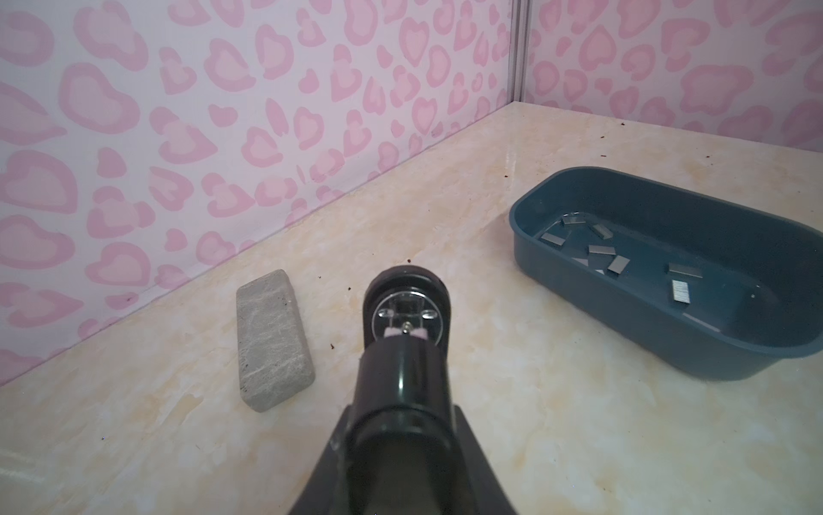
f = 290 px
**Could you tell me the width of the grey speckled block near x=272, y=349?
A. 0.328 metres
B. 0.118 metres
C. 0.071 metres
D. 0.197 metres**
C

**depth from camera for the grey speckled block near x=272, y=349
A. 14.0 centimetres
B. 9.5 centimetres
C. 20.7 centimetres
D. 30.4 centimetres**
D

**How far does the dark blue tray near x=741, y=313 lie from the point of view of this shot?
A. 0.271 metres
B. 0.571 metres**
A

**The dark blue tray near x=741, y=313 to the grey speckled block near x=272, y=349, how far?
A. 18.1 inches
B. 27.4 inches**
A

